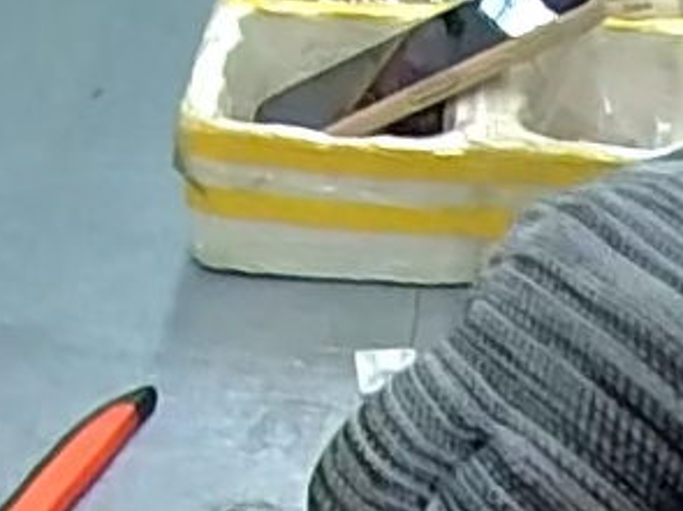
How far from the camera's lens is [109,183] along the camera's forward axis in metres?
0.620

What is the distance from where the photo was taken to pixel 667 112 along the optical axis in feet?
2.029

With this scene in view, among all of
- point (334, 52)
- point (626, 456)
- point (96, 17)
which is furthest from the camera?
point (96, 17)

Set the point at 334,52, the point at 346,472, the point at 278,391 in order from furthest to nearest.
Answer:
1. the point at 334,52
2. the point at 278,391
3. the point at 346,472

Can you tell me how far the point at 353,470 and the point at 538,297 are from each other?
0.037m

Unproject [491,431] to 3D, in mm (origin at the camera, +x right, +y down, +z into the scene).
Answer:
(21, 24, 184)

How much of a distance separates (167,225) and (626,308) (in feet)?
1.400

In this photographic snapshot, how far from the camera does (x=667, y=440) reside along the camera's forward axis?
17.1 cm

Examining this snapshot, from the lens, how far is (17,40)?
74.9 cm

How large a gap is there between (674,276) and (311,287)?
381 millimetres

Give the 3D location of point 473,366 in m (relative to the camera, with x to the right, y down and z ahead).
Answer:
(0.019, 0.016, 0.189)

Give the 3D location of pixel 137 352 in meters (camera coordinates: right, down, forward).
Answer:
(-0.080, 0.038, 0.525)

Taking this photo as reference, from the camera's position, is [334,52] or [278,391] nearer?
[278,391]

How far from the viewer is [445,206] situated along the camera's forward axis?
52.7 centimetres

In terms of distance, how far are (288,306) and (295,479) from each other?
0.318ft

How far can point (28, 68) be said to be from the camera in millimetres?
723

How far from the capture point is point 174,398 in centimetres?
50.4

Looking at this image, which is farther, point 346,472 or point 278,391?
point 278,391

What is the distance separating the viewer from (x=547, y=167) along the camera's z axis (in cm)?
50.6

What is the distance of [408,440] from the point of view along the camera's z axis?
0.627 feet

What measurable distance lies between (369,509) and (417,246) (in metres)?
0.354

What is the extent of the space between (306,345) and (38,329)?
10.9 cm

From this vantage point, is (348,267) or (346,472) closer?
(346,472)
